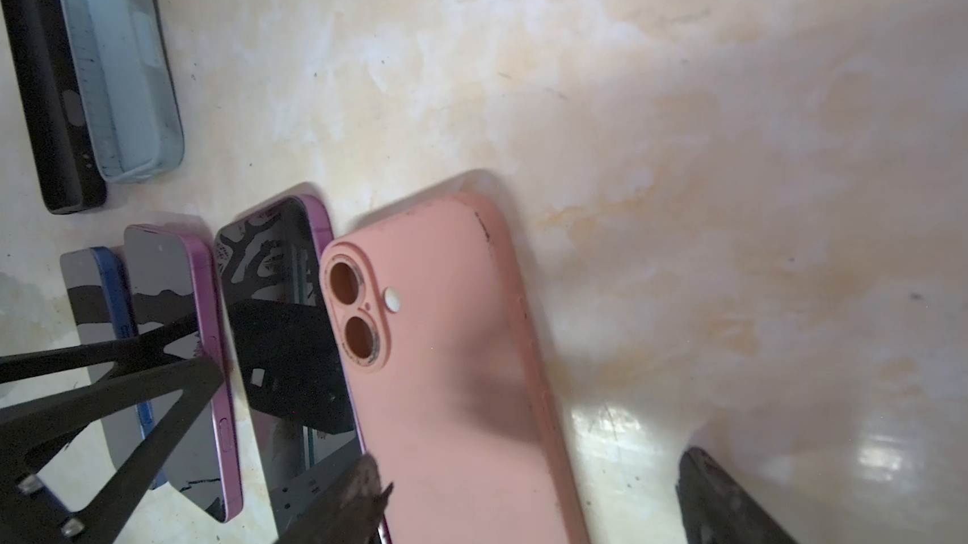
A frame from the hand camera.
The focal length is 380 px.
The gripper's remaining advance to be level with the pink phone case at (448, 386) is 2.7cm.
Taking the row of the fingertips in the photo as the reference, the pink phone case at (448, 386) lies above it.
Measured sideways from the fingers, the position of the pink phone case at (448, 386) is 2.4cm left.
